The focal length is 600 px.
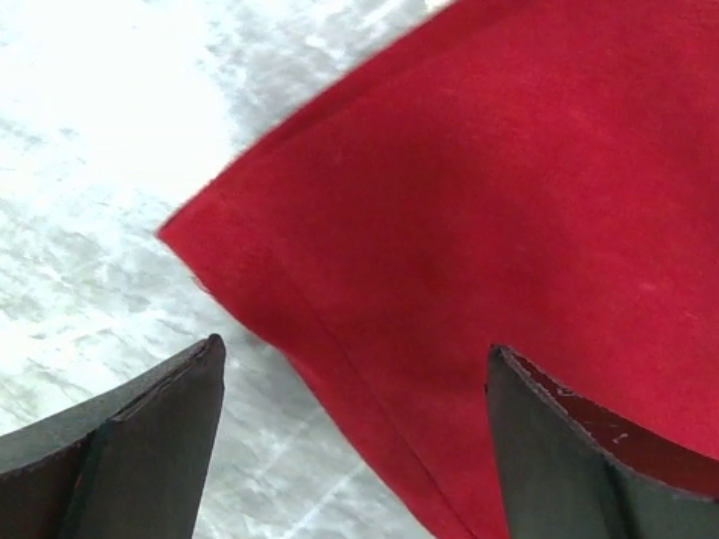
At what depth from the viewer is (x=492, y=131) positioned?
0.148 metres

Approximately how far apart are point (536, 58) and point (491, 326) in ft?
0.231

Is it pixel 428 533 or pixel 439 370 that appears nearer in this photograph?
pixel 439 370

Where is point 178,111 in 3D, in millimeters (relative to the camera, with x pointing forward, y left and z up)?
(147, 44, 38)

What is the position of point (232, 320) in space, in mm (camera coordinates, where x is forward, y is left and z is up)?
(167, 35, -14)

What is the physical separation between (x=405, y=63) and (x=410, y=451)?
0.112 m

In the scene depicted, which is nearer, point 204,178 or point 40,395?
point 204,178

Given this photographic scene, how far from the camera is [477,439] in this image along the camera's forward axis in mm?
178

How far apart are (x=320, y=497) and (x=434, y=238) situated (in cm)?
9.4

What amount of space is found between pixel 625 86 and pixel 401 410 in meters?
0.106

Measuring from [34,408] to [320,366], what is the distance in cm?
8.7

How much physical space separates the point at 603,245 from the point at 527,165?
31 millimetres

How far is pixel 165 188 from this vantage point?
0.504 feet

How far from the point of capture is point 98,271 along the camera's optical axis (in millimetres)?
162

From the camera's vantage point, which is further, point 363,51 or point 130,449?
point 363,51

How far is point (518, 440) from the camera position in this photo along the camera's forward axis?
11.3 cm

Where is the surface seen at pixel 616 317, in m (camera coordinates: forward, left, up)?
(0.163, -0.071, -0.013)

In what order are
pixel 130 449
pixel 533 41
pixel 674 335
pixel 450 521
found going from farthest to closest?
1. pixel 450 521
2. pixel 674 335
3. pixel 533 41
4. pixel 130 449

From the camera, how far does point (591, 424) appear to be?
91 millimetres

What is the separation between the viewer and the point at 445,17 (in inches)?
5.46

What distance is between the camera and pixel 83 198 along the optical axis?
0.155 meters

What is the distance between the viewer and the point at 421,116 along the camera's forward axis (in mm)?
147

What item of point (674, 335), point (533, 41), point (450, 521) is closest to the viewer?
point (533, 41)
